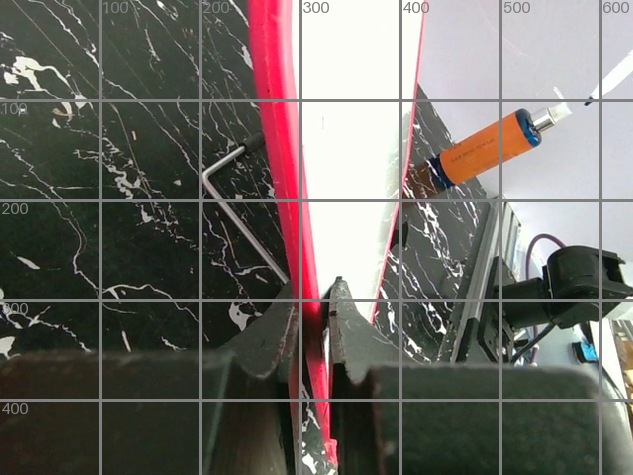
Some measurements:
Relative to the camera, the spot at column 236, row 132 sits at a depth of 12.6 inches.
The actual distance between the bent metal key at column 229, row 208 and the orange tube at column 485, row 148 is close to 15.8 inches.
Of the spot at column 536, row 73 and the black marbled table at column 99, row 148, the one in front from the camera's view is the black marbled table at column 99, row 148.
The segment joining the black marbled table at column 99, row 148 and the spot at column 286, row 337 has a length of 8.0 inches.
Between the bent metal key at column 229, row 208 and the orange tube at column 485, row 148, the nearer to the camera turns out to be the bent metal key.
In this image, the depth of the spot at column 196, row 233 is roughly 10.2 inches.
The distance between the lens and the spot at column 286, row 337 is 3.7 inches.
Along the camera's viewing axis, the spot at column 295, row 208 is 3.6 inches out.
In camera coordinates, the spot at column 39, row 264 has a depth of 7.5 inches.
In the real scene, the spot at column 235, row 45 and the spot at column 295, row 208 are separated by 12.9 inches, point to point.
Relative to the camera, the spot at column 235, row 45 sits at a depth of 14.1 inches.
